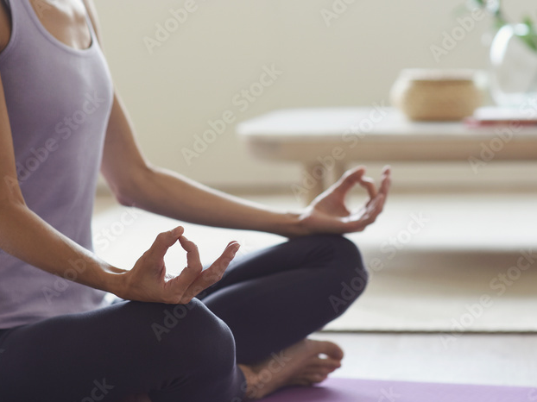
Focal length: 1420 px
camera range to point (224, 113) - 4.52 metres
line length the black leggings @ (145, 345) to the woven basket @ (436, 94) - 1.57 metres
further back: the black leggings or the woven basket - The woven basket
